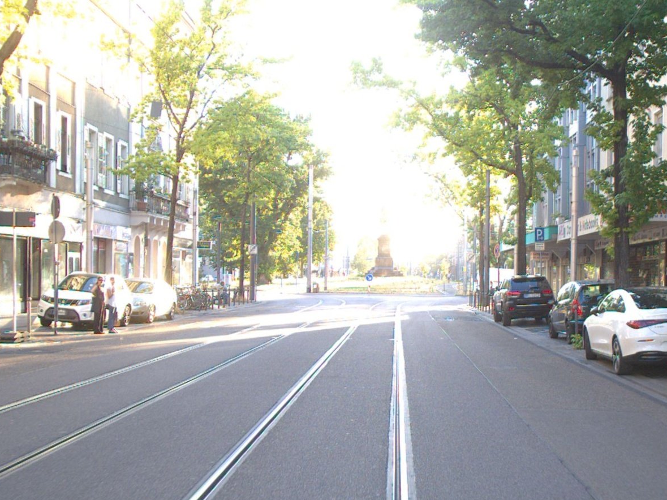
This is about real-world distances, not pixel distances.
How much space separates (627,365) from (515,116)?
22.6 m

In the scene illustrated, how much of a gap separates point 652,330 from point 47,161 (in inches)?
999

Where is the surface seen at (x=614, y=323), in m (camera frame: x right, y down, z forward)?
(5.12, 1.27, 16.29)

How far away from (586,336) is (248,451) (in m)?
12.4

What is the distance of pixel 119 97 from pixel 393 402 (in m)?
37.0

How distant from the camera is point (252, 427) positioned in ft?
31.4

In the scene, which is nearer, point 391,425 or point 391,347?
point 391,425

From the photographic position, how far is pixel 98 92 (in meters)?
42.9

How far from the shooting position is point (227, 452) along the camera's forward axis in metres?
8.13

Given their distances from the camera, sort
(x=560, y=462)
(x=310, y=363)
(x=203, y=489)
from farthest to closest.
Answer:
(x=310, y=363) > (x=560, y=462) > (x=203, y=489)

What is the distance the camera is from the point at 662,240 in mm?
31607

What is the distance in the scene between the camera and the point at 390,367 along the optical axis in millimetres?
16204

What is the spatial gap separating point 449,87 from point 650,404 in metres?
30.8

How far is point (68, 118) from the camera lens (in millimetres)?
38946

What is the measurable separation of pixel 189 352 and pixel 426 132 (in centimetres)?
2101

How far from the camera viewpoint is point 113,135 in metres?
45.1

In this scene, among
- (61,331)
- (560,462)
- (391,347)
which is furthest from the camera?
(61,331)

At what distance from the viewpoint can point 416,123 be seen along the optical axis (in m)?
37.8

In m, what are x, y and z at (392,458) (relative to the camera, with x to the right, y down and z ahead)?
(0.51, 1.73, 7.91)

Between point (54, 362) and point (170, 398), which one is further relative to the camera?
point (54, 362)

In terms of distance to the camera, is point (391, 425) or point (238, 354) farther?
point (238, 354)

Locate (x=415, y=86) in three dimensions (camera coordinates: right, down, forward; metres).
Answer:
(3.45, -6.52, 38.31)

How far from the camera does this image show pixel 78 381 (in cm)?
1365
